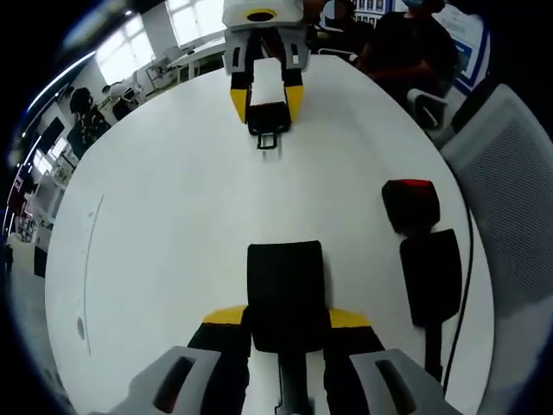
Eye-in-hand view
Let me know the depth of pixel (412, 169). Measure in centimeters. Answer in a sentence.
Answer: Pixel (412, 169) is at a depth of 17.5 cm.
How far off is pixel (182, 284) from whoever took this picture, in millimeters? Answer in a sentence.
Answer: From the viewpoint of this photo, pixel (182, 284) is 142 mm away.
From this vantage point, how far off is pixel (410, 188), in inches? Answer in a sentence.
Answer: Looking through the camera, pixel (410, 188) is about 5.0 in away.
